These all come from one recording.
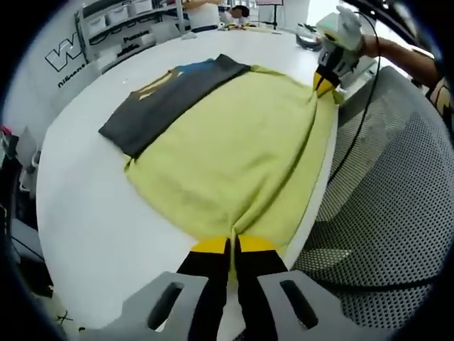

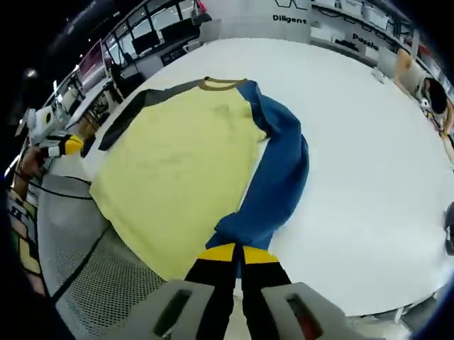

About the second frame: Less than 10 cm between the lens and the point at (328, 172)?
no

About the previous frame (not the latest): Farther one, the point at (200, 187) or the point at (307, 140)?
Between the point at (307, 140) and the point at (200, 187), the one that lies farther from the camera is the point at (307, 140).

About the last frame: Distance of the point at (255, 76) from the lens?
The camera is separated from the point at (255, 76) by 34.1 cm.

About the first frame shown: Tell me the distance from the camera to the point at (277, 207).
The point at (277, 207) sits 13.4 cm from the camera.

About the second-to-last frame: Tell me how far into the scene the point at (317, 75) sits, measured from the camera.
Along the camera's viewing axis, the point at (317, 75) is 21.9 cm out.

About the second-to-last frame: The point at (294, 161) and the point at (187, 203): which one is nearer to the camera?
Between the point at (294, 161) and the point at (187, 203), the one that comes first in depth is the point at (187, 203).

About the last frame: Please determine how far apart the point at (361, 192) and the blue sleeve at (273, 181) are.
The estimated distance from the blue sleeve at (273, 181) to the point at (361, 192) is 14.3 cm.

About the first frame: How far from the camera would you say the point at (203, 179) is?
The camera depth at the point at (203, 179) is 14.8 cm.

